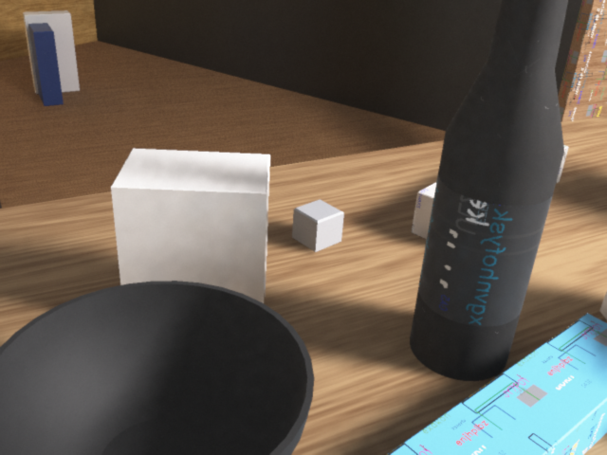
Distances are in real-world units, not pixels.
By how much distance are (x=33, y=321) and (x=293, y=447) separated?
0.458 feet

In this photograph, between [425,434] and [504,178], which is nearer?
[425,434]

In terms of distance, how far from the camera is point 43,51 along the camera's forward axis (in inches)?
124.22

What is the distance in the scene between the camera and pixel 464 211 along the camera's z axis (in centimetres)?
32.8

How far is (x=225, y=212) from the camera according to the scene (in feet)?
1.200

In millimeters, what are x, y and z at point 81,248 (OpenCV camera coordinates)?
(-165, 16, 476)

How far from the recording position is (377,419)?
34.4cm

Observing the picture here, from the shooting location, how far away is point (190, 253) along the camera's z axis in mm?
379

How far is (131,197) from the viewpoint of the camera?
0.360 metres

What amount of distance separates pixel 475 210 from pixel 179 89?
3.495 m

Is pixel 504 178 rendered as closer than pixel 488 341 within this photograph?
Yes

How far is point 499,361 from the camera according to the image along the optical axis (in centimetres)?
37.4

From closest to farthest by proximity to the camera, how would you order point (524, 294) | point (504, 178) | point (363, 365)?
1. point (504, 178)
2. point (524, 294)
3. point (363, 365)

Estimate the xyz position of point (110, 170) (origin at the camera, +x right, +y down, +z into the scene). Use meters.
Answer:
(-0.798, -0.237, 2.662)

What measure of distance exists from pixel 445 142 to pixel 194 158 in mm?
153

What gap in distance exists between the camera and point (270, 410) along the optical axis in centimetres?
31.4

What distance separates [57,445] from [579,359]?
0.266 meters
